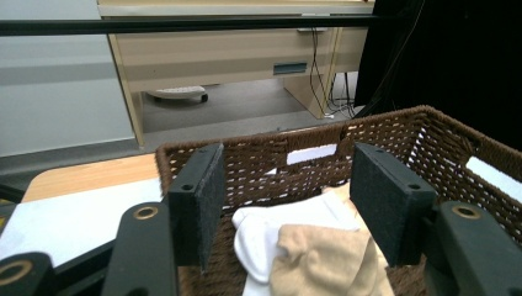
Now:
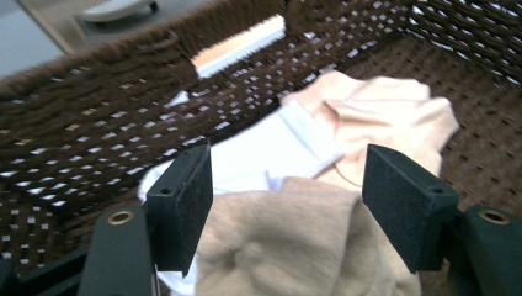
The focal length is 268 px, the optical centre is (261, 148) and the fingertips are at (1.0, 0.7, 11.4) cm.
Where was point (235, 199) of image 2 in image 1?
[307, 227]
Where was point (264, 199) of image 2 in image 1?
[323, 229]
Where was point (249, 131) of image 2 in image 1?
[300, 202]
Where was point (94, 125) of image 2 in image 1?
[228, 172]
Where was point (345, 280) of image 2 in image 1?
[357, 286]
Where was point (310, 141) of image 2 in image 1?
[339, 216]
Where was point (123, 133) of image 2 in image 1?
[237, 181]
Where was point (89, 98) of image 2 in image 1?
[235, 158]
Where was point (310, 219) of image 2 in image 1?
[347, 240]
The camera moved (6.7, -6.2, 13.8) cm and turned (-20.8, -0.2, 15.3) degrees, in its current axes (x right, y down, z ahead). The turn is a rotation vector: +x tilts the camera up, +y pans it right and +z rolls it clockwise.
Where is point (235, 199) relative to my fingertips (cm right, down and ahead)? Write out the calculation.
Same point in image 1: (307, 227)
Lens distortion: small
Without the rotation = (307, 227) rotated by (20.8, 0.2, -15.3) degrees = (312, 114)
Parallax in y = 114 - 199 = -85 px
Pixels from centre = 114 - 148 = -34 px
Depth = (focal length * move down - pixels from centre * move ahead) / parallax = (268 * (-6.2) - (-34) * 13.8) / (-85) = (-1661.6 - (-469.2)) / (-85) = -1192.4 / (-85) = 14.0 cm
Right of the camera = (x - centre x) * depth / focal length = (235 - 261) * 14.0 / 268 = -1.4 cm
Down from the camera = (y - centre y) * depth / focal length = (199 - 148) * 14.0 / 268 = 2.7 cm
Offset = (right, down, depth) - fingertips = (-1.4, 2.7, 14.0) - (1.0, 0.7, 11.4) = (-2.4, 2.0, 2.6) cm
Between the fingers? no
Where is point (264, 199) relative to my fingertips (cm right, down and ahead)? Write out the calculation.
Same point in image 1: (323, 229)
Lens distortion: small
Without the rotation = (323, 229) rotated by (20.8, 0.2, -15.3) degrees = (328, 112)
Parallax in y = 112 - 199 = -87 px
Pixels from centre = 112 - 148 = -36 px
Depth = (focal length * move down - pixels from centre * move ahead) / parallax = (268 * (-6.2) - (-36) * 13.8) / (-87) = (-1661.6 - (-496.8)) / (-87) = -1164.8 / (-87) = 13.4 cm
Right of the camera = (x - centre x) * depth / focal length = (264 - 261) * 13.4 / 268 = 0.2 cm
Down from the camera = (y - centre y) * depth / focal length = (199 - 148) * 13.4 / 268 = 2.5 cm
Offset = (right, down, depth) - fingertips = (0.2, 2.5, 13.4) - (1.0, 0.7, 11.4) = (-0.8, 1.8, 2.0) cm
Between the fingers? no
